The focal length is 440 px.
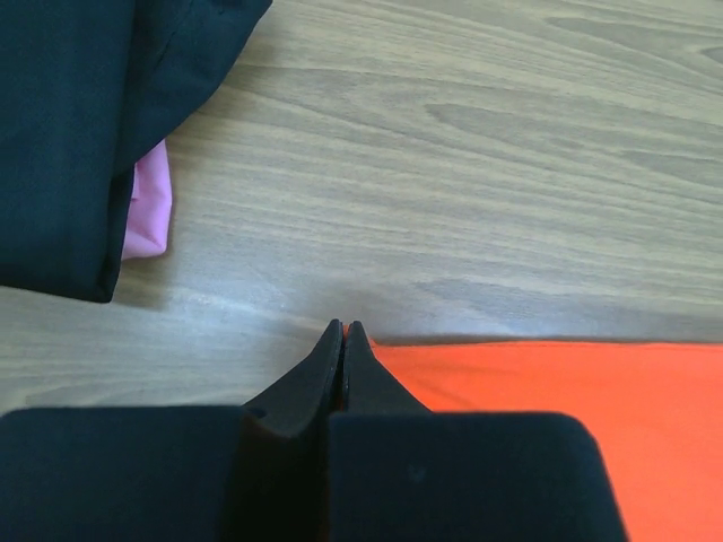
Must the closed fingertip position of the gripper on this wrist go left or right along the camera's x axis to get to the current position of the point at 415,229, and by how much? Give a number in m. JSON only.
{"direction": "right", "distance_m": 0.032}

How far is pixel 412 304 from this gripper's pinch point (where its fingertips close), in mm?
77

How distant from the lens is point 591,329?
230 mm

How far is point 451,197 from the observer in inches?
9.01

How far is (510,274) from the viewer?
228 mm

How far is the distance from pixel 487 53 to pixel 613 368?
0.18 metres

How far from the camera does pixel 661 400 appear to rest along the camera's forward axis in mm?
228

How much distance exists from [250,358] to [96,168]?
101mm

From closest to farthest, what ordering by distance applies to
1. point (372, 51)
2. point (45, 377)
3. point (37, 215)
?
point (37, 215) < point (45, 377) < point (372, 51)

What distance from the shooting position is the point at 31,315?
0.20 metres

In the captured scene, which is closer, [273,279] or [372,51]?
[273,279]

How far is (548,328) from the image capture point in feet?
0.74

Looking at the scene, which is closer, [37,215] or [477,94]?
[37,215]

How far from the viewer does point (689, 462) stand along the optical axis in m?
0.23

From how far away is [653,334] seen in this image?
0.23 metres

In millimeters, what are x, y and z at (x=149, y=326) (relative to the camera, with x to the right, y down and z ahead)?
(-99, 23, 202)

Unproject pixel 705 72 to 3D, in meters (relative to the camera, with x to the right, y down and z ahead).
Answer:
(0.202, -0.121, 0.259)

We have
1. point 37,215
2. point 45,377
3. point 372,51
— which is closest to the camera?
point 37,215

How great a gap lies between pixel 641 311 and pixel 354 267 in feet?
0.51

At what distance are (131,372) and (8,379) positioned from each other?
0.05 metres

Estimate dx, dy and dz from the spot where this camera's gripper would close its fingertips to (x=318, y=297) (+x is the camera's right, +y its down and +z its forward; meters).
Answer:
(-0.016, -0.009, 0.065)

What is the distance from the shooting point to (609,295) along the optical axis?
0.767ft

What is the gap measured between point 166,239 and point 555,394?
0.20 metres

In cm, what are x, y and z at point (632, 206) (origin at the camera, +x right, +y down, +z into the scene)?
(14.8, -3.9, 24.2)

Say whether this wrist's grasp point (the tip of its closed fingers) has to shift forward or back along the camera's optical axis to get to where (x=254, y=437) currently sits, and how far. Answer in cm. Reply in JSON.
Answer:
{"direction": "back", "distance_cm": 10.9}

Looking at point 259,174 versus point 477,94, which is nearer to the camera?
point 259,174

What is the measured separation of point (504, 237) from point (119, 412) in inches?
8.62
